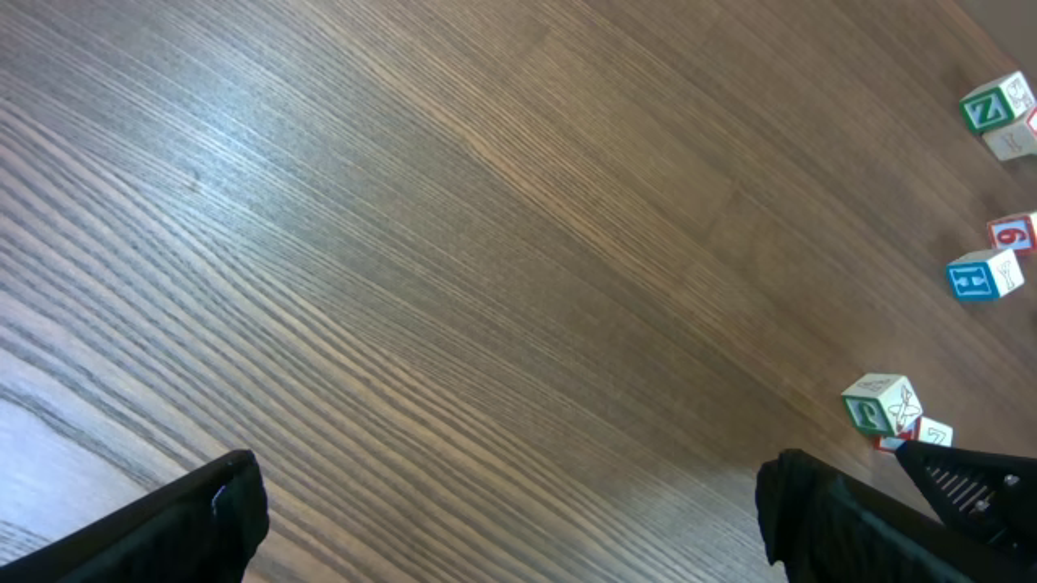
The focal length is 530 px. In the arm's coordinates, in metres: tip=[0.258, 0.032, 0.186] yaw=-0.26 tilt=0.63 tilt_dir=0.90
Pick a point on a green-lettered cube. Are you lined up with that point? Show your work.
Green-lettered cube: at (880, 404)
Going straight down, the gripper lands at: (414, 393)
Gap right in the picture ~ 0.300 m
Gap up in the picture ~ -0.008 m
Picture right, in the arm's axes = (cos(yaw), sin(yaw)) = (cos(-0.26), sin(-0.26)) = (0.966, -0.257)
Picture up, in the arm's axes = (-sin(yaw), cos(yaw)) = (0.257, 0.966)
Move = gap right * picture right + gap up * picture up = 0.300 * (0.966, -0.257) + (-0.008) * (0.257, 0.966) = (0.288, -0.085) m
Target = tip + move = (0.258, 0.032) + (0.288, -0.085) = (0.546, -0.053) m
Length of the move = sqrt(0.288**2 + (-0.085)**2) = 0.300 m
Lined up (within 0.02 m)? 0.300 >= 0.02, so no
